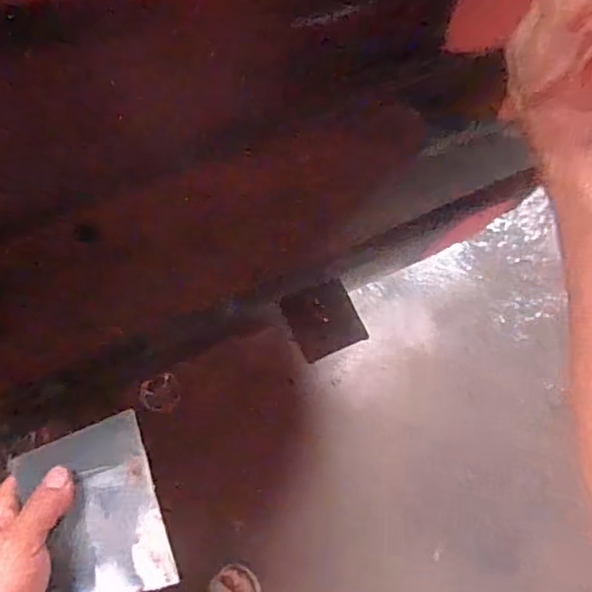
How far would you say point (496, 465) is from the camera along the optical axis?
1.34m

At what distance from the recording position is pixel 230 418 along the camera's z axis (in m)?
1.41

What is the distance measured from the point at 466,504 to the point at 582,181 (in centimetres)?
113.5

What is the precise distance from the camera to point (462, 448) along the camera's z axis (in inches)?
54.22

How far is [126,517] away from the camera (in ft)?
1.32

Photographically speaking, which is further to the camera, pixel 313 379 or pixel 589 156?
pixel 313 379

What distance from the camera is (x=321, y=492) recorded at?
1433 millimetres

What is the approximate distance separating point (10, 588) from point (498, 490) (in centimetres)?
117.3

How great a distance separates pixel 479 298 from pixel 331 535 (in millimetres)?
681

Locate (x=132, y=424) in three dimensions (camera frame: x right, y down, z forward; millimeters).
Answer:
(-121, 96, 436)

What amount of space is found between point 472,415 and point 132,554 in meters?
1.13

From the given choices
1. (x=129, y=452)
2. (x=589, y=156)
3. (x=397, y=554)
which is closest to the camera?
(x=589, y=156)

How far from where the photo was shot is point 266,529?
4.673ft

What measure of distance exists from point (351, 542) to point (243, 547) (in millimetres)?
257

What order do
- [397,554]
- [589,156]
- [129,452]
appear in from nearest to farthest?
1. [589,156]
2. [129,452]
3. [397,554]

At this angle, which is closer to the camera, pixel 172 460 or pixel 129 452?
pixel 129 452

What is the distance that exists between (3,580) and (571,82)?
429 mm

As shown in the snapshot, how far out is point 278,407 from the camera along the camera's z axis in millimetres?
1422

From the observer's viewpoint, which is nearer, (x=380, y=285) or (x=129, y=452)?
(x=129, y=452)

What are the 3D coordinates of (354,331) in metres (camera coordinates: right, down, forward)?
(0.092, 0.057, 0.946)

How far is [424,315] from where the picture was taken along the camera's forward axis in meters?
1.49

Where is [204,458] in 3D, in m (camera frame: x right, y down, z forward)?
(-0.218, 0.385, 1.398)

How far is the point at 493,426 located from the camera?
137.4cm
